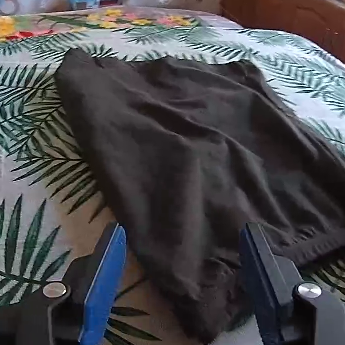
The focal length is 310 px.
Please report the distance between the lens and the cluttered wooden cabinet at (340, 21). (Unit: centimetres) 118 cm
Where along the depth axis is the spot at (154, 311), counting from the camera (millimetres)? 139 mm
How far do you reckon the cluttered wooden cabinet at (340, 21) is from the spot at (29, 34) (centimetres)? 135 cm
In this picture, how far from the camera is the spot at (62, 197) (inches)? 7 in
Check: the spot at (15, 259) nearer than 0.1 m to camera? No
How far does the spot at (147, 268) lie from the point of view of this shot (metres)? 0.15 m
